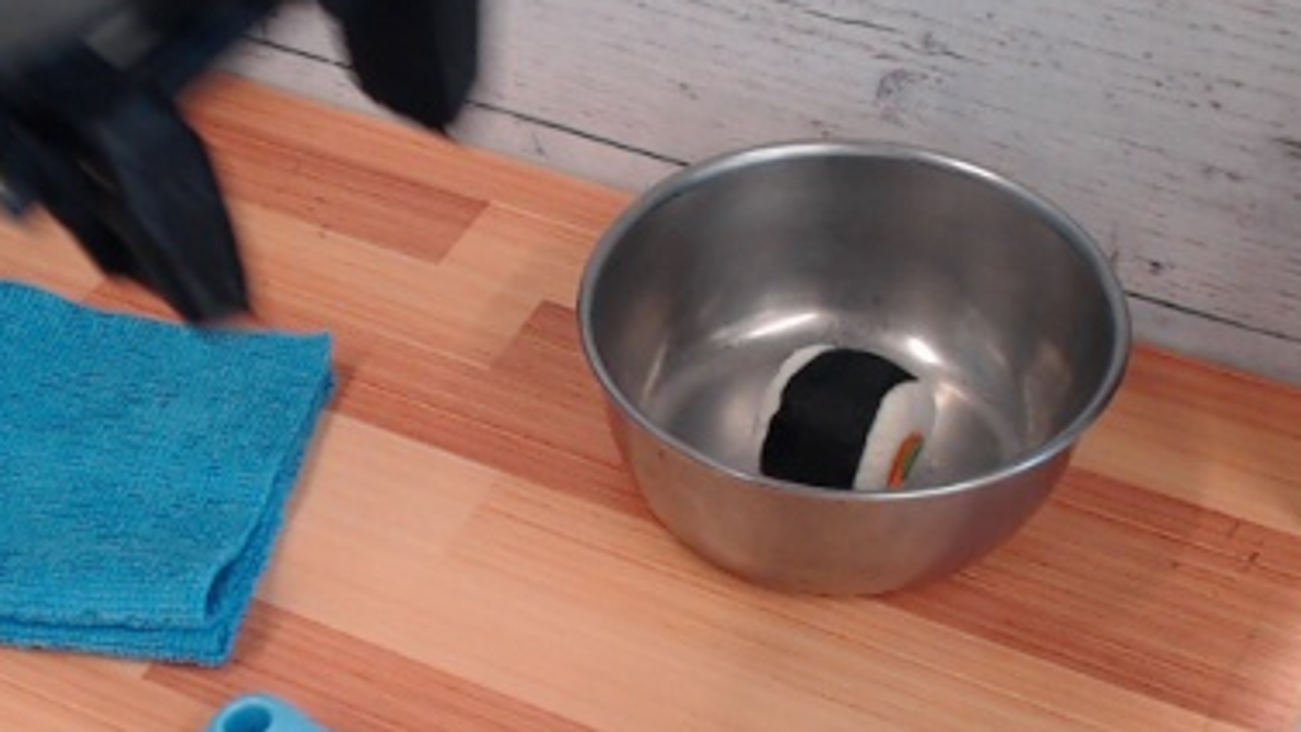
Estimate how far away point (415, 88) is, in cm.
35.6
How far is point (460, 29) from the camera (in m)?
0.339
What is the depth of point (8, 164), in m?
0.290
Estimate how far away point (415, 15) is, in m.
0.340
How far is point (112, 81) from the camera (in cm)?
29.1
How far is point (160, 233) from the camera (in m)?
0.303
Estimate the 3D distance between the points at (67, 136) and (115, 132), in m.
0.010
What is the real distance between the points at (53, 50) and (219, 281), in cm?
4.4
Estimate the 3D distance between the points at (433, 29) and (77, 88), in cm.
7.0
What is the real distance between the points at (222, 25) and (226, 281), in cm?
3.8
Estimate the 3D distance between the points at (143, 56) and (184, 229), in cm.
2.5
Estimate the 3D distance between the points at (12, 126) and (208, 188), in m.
0.031
